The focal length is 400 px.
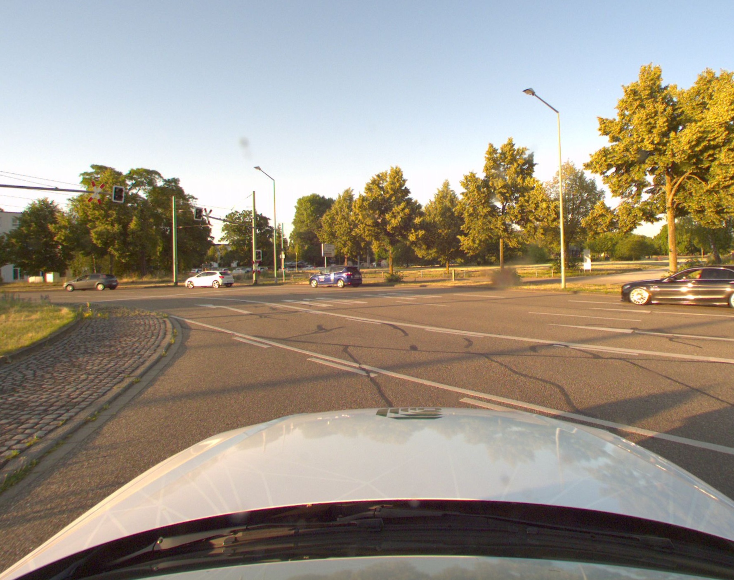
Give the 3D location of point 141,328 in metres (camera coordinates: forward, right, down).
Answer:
(10.30, -5.35, 0.87)

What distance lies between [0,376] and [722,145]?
21582mm

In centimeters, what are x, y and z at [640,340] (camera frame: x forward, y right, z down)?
(744, 533, 97)

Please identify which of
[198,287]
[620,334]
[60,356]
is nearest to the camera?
[60,356]

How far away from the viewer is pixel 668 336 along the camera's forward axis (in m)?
7.76

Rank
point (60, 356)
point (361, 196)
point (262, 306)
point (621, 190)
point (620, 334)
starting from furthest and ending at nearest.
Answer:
point (361, 196), point (621, 190), point (262, 306), point (620, 334), point (60, 356)

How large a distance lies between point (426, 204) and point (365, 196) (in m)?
8.02

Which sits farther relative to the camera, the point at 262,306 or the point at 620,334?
the point at 262,306

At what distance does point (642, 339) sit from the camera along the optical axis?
24.6 feet

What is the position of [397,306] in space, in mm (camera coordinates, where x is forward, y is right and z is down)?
(14751, 1181, 569)

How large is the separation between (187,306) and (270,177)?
22.3m

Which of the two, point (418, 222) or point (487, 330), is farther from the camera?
point (418, 222)

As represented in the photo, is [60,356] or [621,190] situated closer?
[60,356]

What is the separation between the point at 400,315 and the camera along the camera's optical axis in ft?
39.8

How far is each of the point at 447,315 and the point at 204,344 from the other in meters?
6.66

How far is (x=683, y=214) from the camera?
18314 millimetres

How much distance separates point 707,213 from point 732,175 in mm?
1847

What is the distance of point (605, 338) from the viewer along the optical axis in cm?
772

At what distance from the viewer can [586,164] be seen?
62.2 ft

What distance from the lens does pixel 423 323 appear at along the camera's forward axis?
33.8ft

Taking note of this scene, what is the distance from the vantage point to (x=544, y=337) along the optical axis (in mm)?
7985

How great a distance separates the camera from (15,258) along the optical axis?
4754 centimetres

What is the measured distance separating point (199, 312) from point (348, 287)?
47.7 ft
